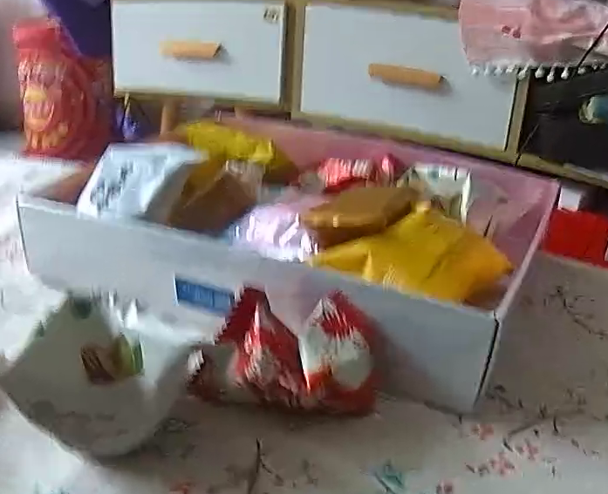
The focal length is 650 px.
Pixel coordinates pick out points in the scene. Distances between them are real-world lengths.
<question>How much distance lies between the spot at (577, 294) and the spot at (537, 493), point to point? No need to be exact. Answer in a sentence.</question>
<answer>The spot at (577, 294) and the spot at (537, 493) are 167 mm apart.</answer>
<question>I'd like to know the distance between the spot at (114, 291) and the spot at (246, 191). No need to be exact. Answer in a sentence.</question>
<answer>The actual distance between the spot at (114, 291) and the spot at (246, 191) is close to 85 mm.</answer>
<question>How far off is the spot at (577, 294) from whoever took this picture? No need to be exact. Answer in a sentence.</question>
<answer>Measured from the camera, the spot at (577, 294) is 349 mm away.</answer>
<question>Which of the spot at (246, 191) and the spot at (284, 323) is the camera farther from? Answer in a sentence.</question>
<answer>Of the spot at (246, 191) and the spot at (284, 323), the more remote from the camera is the spot at (246, 191).</answer>
